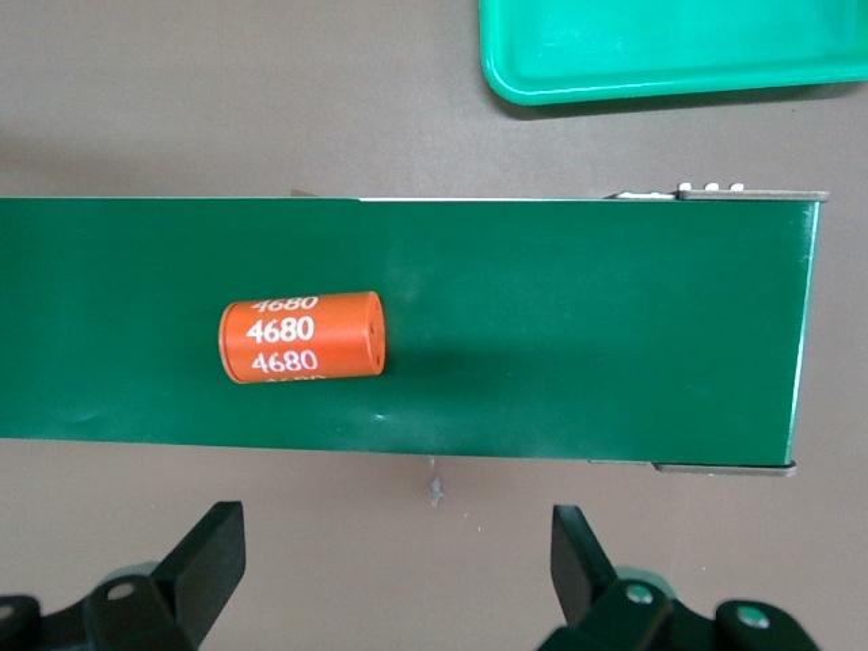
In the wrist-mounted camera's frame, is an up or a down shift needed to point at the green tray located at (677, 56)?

up

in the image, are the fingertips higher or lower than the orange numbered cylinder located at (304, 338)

lower

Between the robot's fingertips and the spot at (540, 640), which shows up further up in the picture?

the robot's fingertips

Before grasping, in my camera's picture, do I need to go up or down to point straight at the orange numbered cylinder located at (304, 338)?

up

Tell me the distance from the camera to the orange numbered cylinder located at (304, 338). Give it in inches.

10.4 inches

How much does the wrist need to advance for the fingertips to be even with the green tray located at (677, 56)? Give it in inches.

7.7 inches

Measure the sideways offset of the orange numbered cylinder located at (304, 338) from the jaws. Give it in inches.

2.2 inches left

